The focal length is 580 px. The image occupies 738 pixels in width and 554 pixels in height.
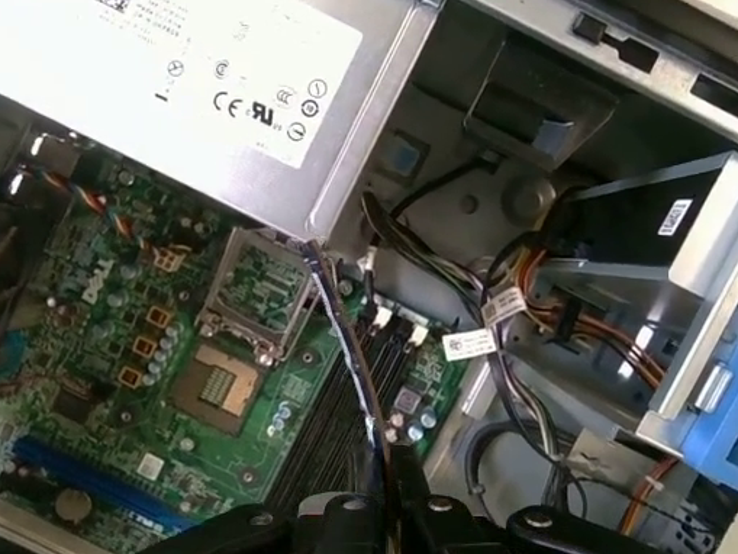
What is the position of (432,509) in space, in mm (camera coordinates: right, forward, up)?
(13, 114, -46)

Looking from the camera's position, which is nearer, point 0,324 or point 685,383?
point 685,383

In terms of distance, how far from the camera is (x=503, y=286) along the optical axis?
0.934 ft

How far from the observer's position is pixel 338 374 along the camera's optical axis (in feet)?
1.002

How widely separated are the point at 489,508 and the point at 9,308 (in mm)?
273

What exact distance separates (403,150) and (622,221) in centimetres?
13.5

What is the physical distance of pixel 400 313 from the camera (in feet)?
1.000

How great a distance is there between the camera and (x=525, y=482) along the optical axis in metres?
0.329

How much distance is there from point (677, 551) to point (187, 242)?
1.033 feet

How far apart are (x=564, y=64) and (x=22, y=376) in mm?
306

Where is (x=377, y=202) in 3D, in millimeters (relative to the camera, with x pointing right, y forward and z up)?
(4, 297, 38)

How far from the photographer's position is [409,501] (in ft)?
0.396

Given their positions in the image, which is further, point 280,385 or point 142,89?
point 280,385

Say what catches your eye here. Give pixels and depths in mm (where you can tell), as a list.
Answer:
- ram (351, 356)
- processor socket (225, 383): 308 mm

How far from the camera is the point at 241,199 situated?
0.538 ft

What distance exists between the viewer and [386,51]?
0.538 ft

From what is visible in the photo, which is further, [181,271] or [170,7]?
[181,271]

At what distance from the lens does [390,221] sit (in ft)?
0.984
